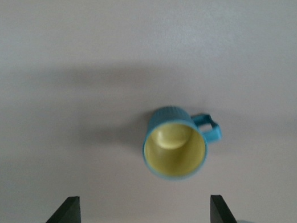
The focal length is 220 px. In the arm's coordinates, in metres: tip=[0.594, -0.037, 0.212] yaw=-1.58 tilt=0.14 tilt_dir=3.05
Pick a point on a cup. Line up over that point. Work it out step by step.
Cup: pixel (175, 149)
Where the gripper would land: (153, 122)
Error right in the image: about 0.036 m
Error up in the image: about -0.046 m
Image right, in the arm's axes = (cos(yaw), sin(yaw)) = (cos(-1.58), sin(-1.58)) = (-0.009, -1.000)
Image up, in the arm's axes = (-sin(yaw), cos(yaw)) = (1.000, -0.009)
Move = error right * image right + error up * image up = 0.036 * (-0.009, -1.000) + (-0.046) * (1.000, -0.009) = (-0.046, -0.036) m
Target = tip + move = (0.594, -0.037) + (-0.046, -0.036) = (0.548, -0.073) m
Distance to move = sqrt((-0.046)^2 + (-0.036)^2) = 0.058 m
Lined up to begin with (within 0.02 m)? 0.058 >= 0.02, so no
